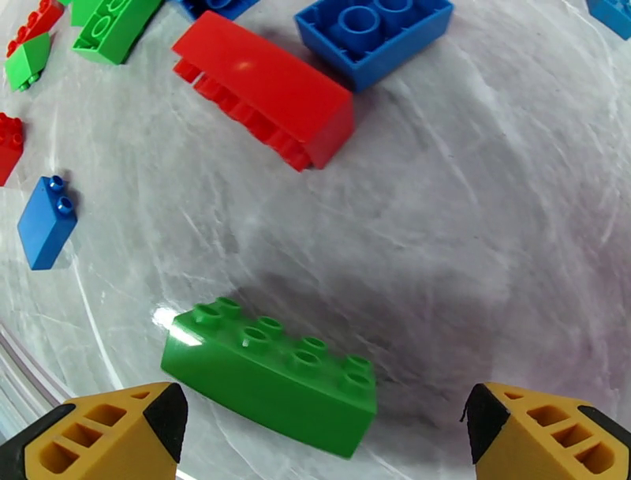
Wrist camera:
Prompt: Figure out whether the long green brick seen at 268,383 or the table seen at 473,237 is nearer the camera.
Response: The long green brick is the nearer one.

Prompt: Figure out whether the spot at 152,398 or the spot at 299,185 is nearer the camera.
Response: The spot at 152,398 is the nearer one.

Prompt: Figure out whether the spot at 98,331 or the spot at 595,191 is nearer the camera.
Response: The spot at 595,191 is the nearer one.

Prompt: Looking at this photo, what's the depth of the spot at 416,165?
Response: The camera is 110 mm from the spot at 416,165.

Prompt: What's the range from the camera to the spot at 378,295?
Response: I'd estimate 112 mm.

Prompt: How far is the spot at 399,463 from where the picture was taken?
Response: Around 110 mm.

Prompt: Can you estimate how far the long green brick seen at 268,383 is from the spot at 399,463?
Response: Around 75 mm.

